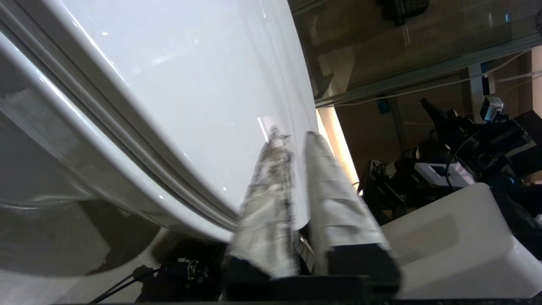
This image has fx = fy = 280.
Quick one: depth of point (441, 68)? 112.1 centimetres.
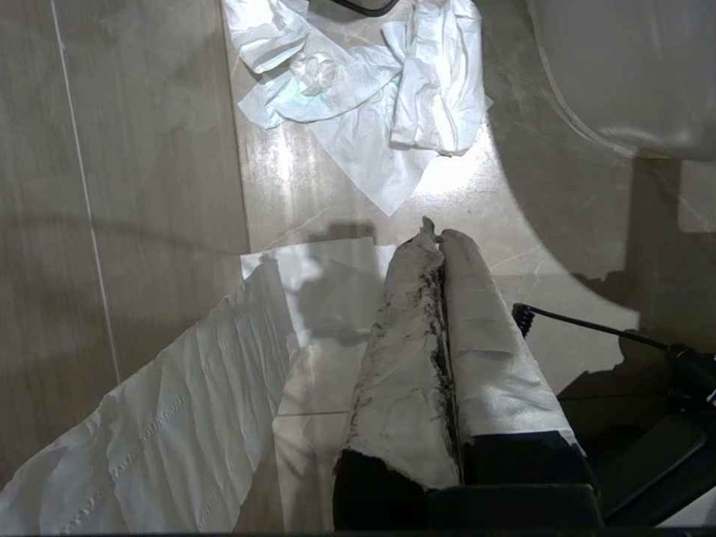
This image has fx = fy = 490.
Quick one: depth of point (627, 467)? 41.5 centimetres.
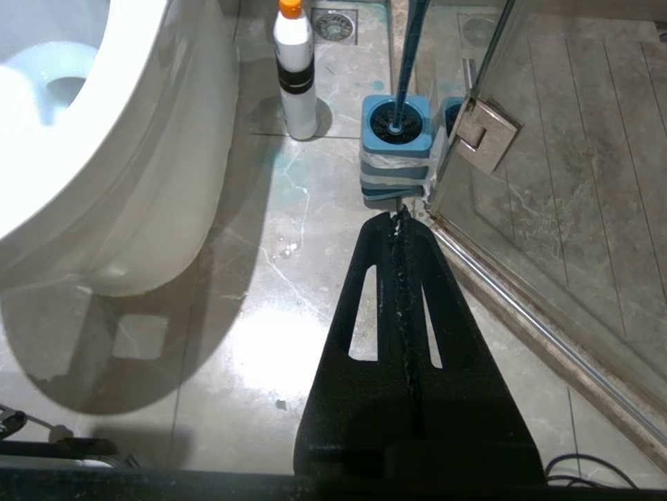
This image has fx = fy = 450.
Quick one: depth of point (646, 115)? 36.8 centimetres.
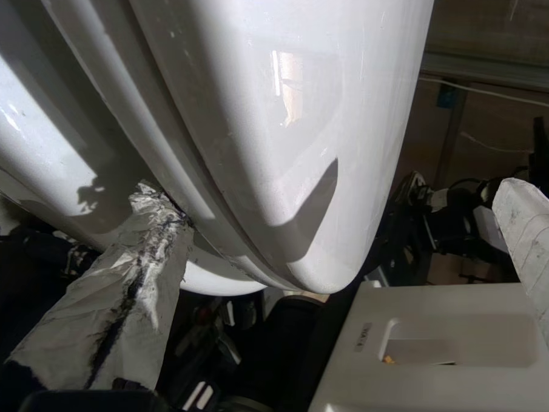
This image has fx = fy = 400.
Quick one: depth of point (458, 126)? 120.5 centimetres.
